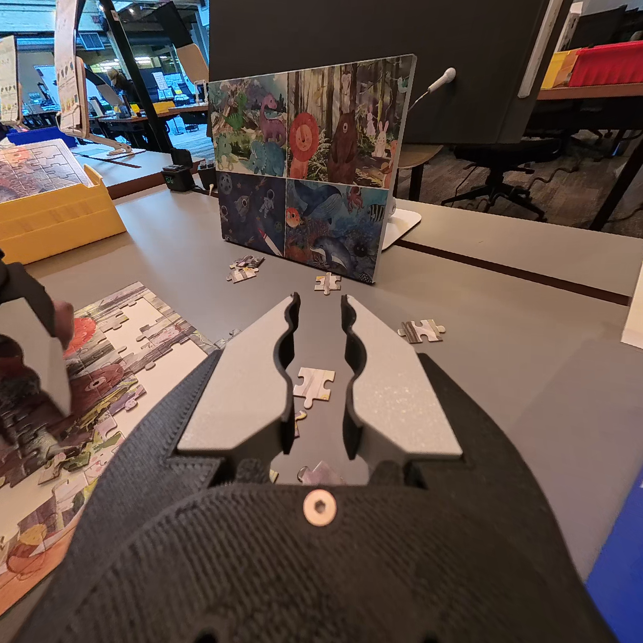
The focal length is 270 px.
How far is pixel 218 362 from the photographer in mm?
88

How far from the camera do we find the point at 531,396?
0.719 ft

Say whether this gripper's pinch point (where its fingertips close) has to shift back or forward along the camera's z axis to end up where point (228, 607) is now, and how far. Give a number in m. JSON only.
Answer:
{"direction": "back", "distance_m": 0.113}

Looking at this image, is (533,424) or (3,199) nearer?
(533,424)

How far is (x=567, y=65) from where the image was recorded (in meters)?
1.066

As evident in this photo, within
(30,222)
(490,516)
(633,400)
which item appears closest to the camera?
(490,516)

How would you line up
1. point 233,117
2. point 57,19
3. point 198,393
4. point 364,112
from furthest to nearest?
point 57,19, point 233,117, point 364,112, point 198,393

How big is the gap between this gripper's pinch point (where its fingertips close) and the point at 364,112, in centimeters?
24.6

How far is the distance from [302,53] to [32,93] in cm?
803.0

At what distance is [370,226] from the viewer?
0.321 meters

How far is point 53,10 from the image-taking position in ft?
16.296

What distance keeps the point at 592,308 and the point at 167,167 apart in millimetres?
916

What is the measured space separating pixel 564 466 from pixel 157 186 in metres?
1.036

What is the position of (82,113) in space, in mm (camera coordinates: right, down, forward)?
(-842, -732, 949)

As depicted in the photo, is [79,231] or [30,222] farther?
[79,231]

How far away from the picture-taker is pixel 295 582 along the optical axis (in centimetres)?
4.1

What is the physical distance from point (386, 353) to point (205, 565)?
2.78 inches

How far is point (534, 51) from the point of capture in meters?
0.225

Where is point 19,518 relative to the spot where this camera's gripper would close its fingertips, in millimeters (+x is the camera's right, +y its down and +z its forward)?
(-211, 152, 36)

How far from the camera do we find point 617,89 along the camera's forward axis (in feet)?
3.135

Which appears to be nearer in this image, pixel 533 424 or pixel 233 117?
pixel 533 424

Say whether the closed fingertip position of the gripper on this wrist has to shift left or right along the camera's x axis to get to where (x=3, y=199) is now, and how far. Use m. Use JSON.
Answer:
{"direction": "left", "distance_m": 0.624}

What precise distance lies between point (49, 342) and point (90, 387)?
69 mm

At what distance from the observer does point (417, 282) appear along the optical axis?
34.7 cm

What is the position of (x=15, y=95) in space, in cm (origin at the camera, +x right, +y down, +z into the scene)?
(-186.5, -137.5, 164.3)

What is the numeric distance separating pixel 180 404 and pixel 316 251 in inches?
13.04

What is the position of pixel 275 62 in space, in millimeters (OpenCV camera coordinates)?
(-61, -344, 359)
